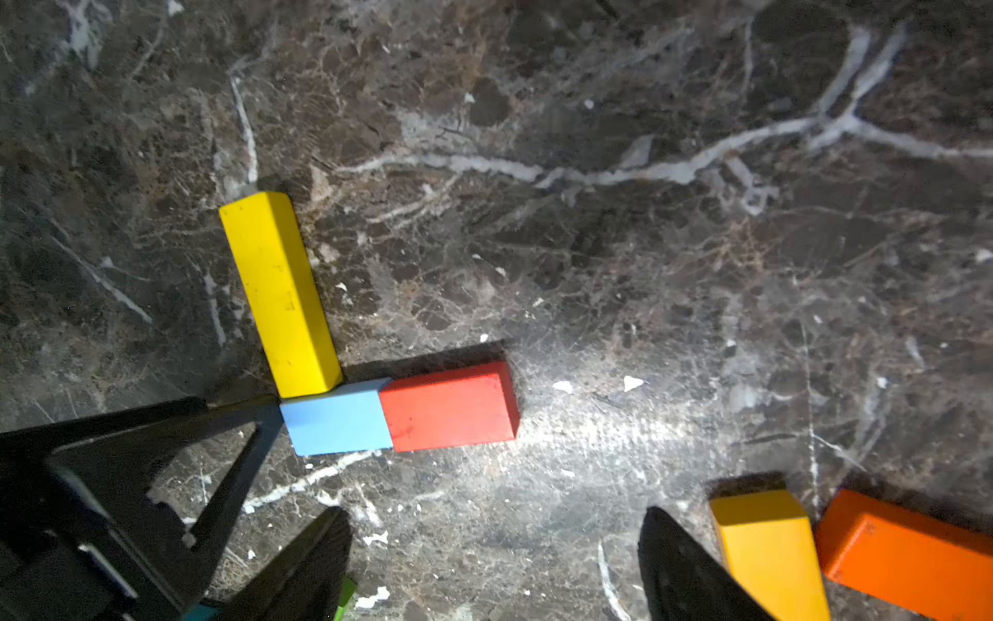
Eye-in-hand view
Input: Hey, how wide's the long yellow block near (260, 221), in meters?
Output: 0.032 m.
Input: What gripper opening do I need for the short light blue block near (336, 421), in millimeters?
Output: 31 mm.
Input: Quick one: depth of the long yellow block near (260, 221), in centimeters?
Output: 15.4 cm.
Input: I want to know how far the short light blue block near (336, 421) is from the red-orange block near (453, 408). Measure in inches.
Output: 2.4 in.
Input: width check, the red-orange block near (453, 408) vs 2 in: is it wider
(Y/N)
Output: N.
